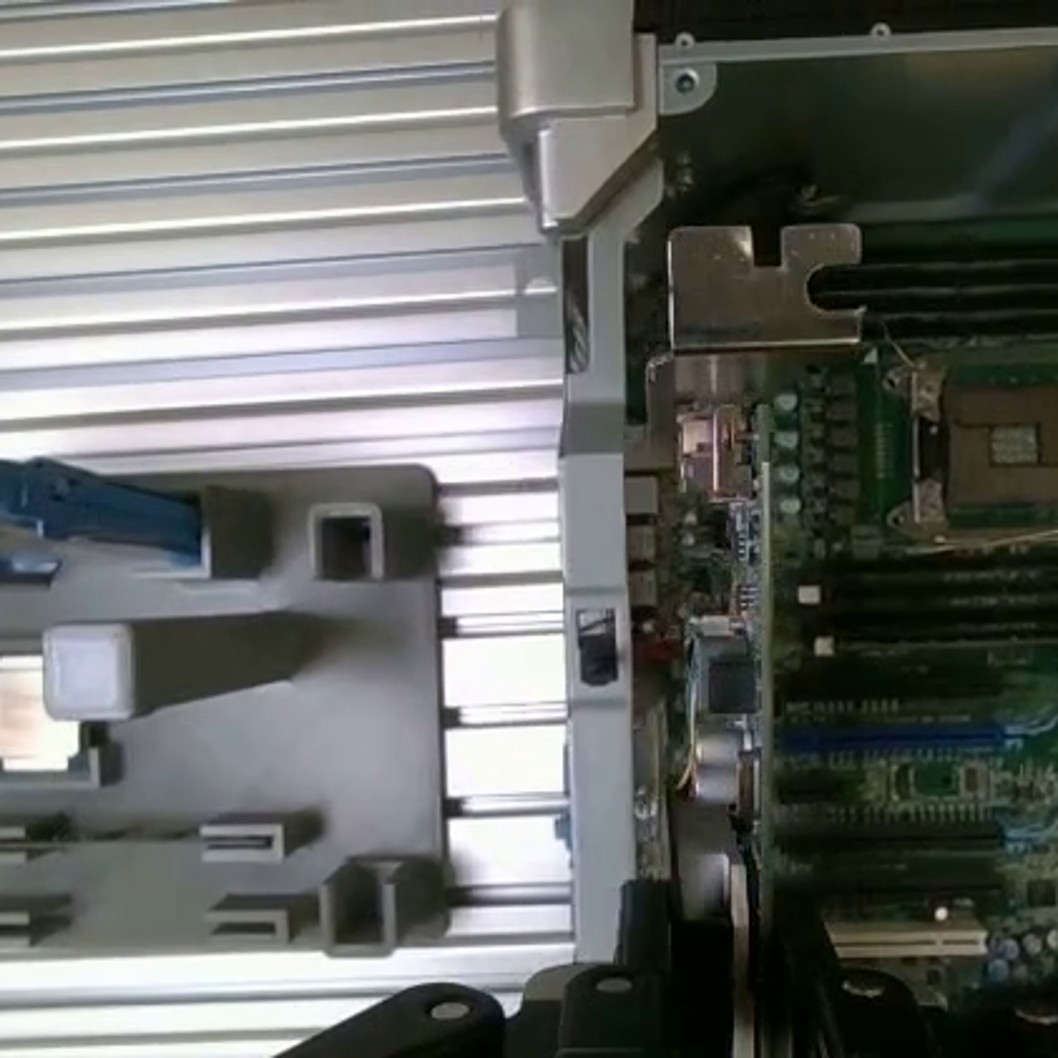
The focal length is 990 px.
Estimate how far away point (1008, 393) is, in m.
0.394
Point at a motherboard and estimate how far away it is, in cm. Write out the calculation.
Pixel: (1036, 664)
Endpoints: (1012, 226), (1050, 976)
Size in pixels = √((1050 − 1012)² + (976 − 226)²) = 751 px
Actual size ≈ 30.4 cm
Depth = focal length × actual size / size in pixels = 990 × 30.4 / 751 = 40.1 cm
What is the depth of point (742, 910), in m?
0.135
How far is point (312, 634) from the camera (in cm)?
43.1
